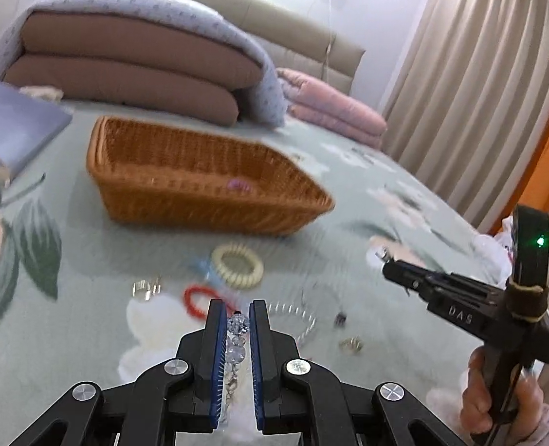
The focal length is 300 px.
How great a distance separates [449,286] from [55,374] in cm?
28.3

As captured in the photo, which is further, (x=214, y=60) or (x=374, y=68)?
(x=374, y=68)

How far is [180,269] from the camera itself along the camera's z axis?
26.4 cm

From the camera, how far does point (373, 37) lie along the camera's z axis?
6.583 feet

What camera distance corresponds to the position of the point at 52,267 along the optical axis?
19.6 centimetres

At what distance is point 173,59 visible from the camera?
61.4 centimetres

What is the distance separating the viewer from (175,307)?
0.737 feet

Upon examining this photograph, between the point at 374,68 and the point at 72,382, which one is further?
the point at 374,68

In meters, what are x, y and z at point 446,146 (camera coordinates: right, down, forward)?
(1.207, -0.526, 1.800)

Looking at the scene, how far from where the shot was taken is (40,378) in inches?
4.89

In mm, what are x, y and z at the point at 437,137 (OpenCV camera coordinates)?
(1155, -595, 1833)

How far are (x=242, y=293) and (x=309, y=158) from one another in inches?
23.72

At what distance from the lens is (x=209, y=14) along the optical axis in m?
0.610

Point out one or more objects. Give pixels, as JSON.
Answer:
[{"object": "crystal bead bracelet", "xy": [237, 338]}]

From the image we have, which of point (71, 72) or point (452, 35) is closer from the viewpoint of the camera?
point (71, 72)

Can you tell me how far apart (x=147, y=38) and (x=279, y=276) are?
61.4 centimetres

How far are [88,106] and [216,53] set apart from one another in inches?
13.34

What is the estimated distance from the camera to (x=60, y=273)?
0.196 metres
